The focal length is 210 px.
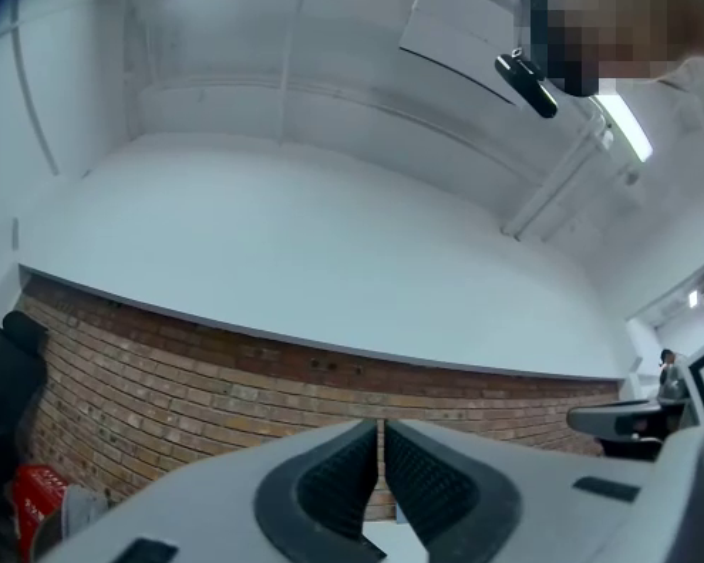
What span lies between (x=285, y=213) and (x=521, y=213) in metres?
1.910

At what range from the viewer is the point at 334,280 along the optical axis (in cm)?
98.4

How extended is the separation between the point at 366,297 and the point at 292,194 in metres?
0.837

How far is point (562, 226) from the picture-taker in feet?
5.894

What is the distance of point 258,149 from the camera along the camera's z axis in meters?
1.601

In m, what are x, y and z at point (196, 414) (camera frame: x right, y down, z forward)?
(-0.621, 0.492, 0.651)

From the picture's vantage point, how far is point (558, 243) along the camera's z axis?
1.954m

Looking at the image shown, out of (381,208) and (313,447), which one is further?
(381,208)

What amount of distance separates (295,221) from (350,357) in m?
0.780

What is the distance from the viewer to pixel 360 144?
1.718 m

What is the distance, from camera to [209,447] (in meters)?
0.590

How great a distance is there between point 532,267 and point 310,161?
2.059 meters

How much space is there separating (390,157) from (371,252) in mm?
1138

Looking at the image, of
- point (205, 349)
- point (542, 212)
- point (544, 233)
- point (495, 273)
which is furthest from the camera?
point (544, 233)

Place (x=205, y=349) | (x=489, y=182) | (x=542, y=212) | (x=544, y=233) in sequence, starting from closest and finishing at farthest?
(x=205, y=349)
(x=542, y=212)
(x=489, y=182)
(x=544, y=233)

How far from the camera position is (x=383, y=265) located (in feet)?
3.627

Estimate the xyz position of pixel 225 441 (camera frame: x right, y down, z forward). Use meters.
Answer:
(-0.495, 0.579, 0.618)

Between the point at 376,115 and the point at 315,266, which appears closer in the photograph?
the point at 315,266

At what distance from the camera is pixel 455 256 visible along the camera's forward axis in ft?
4.259

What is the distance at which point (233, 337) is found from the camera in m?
0.871

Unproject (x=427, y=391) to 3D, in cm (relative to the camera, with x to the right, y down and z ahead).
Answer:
(35.0, 51.5, 87.8)

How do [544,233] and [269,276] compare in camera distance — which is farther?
[544,233]

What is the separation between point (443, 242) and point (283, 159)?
133.0 cm
